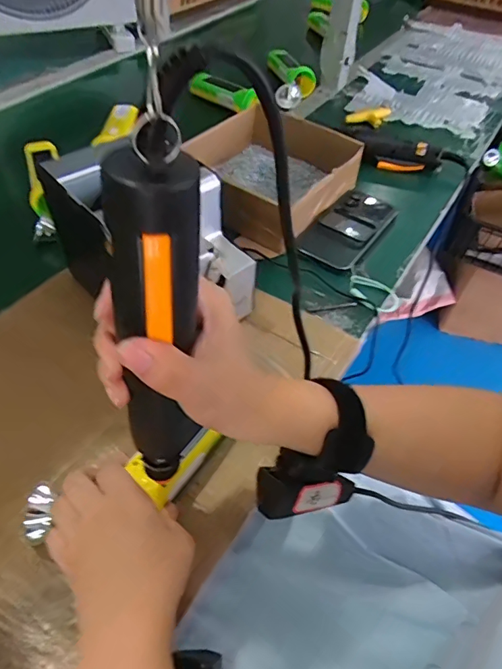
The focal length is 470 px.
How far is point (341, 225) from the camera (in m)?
0.619
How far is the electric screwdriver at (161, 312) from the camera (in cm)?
21.0
